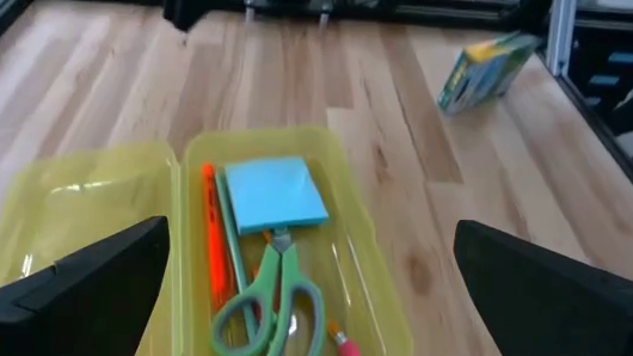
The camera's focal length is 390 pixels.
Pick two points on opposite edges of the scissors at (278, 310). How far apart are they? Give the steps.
True span ~ 6.3 cm
Opposite edges: (246, 288), (323, 341)
Apparent span = sqrt((323 - 246)**2 + (341 - 288)**2) = 93 px
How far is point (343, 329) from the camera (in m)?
0.28
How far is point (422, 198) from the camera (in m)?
0.37
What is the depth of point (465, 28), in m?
0.58
